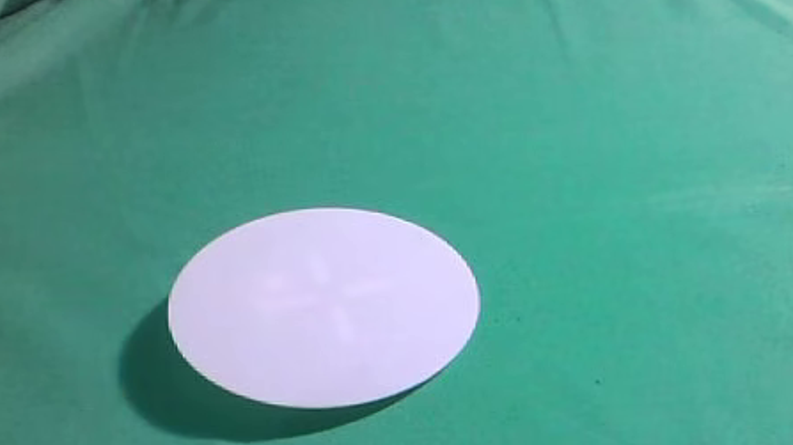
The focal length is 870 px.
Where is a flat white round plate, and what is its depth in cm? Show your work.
Position in the image: (321, 307)
Endpoints: (169, 307), (479, 307)
Size in pixels = 479 − 169 = 310 px
Actual size ≈ 11.8 cm
Distance from the camera = focal length × actual size / size in pixels = 870 × 11.8 / 310 = 33.1 cm
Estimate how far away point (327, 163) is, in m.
0.442
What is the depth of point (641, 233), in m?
0.382
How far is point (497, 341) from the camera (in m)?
0.333
